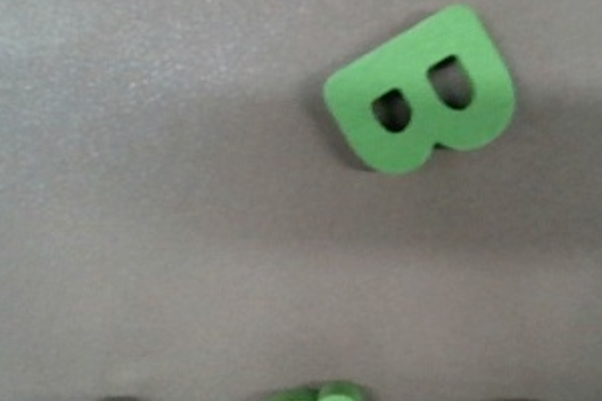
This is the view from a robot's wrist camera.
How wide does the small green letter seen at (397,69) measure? Somewhere near 0.022 metres.
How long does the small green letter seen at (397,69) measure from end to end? Around 0.031 metres, longest side.
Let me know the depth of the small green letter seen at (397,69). The camera is 0.141 metres from the small green letter seen at (397,69).
